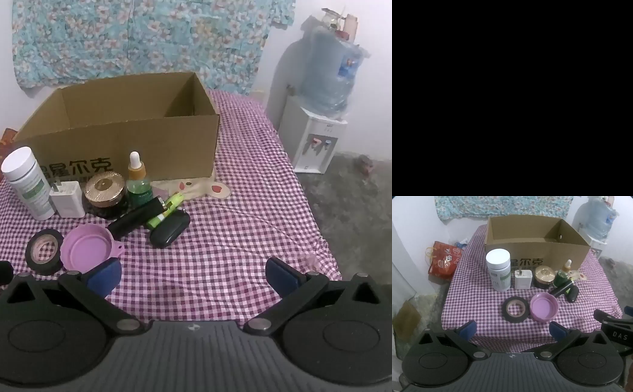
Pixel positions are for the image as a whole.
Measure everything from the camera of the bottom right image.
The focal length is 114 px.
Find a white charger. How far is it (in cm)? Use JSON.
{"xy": [523, 279], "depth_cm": 27.1}
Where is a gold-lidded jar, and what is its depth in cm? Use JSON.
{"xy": [544, 277], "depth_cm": 27.5}
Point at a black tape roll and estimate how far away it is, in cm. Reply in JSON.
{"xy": [515, 309], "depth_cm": 26.9}
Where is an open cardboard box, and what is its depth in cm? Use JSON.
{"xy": [536, 254], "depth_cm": 28.0}
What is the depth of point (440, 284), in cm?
87.0
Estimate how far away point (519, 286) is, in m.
0.29
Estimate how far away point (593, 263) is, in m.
0.38
